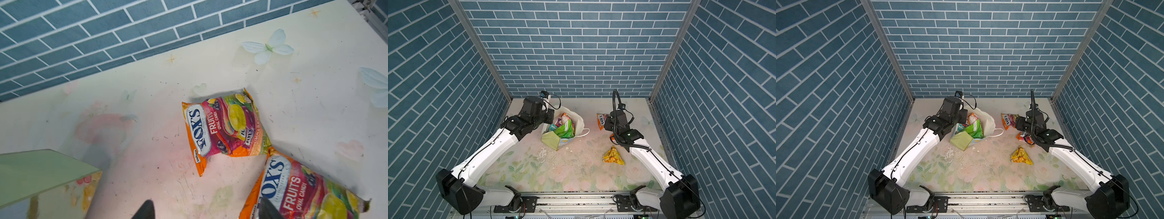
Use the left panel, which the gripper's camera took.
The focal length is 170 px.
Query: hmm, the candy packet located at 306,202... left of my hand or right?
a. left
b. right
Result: b
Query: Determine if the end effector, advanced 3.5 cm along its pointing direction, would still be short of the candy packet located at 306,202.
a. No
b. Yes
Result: b
